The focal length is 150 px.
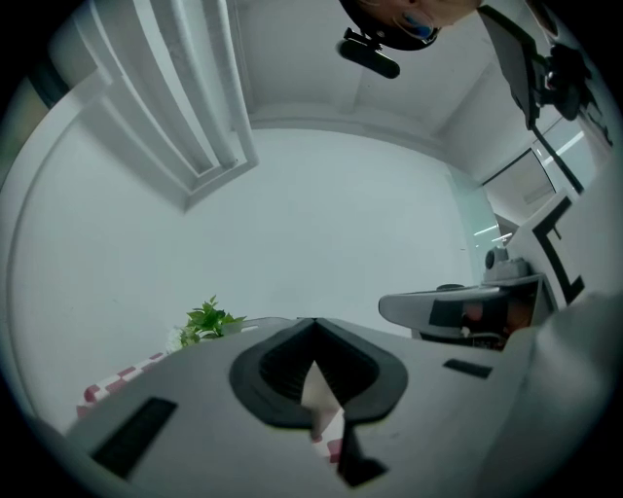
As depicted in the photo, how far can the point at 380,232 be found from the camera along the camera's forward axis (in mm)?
895

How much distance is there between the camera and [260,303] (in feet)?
2.47

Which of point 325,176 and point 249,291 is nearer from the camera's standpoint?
point 249,291

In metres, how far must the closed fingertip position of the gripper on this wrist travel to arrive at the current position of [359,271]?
0.78

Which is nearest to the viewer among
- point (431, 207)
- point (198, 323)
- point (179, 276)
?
point (198, 323)

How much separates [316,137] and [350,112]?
0.55 m

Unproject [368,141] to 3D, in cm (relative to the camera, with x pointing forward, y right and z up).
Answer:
(107.6, 49.1, 92.0)

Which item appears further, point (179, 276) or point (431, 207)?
point (431, 207)

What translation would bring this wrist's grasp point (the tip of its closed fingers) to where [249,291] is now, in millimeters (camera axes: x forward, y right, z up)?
(651, -350, -190)

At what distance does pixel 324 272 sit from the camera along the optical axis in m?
0.82

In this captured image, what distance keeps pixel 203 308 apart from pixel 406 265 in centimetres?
113.9

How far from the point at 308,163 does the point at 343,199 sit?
0.37 m

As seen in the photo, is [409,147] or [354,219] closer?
[354,219]

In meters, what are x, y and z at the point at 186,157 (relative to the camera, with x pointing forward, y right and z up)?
(0.696, -0.812, 0.586)

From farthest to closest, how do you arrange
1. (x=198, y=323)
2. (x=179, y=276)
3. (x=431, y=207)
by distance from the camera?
(x=431, y=207) > (x=179, y=276) > (x=198, y=323)

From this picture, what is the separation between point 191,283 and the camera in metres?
0.73

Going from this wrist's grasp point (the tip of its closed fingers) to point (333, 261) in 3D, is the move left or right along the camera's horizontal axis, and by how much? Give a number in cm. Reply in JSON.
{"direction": "right", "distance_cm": 11.5}

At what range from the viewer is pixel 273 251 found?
0.82 m

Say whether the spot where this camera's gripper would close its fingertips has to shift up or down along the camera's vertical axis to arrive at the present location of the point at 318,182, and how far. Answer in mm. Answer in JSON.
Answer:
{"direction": "up", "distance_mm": 486}

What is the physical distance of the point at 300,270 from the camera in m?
0.81

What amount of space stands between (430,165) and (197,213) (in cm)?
203.9

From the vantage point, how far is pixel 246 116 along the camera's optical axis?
58.8 cm

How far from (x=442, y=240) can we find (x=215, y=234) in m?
1.61

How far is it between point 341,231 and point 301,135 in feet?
2.84

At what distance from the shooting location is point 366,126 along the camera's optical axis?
1158 mm

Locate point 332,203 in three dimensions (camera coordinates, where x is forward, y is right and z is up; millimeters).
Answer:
(908, 131, 276)

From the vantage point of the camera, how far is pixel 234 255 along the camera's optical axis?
2.604ft
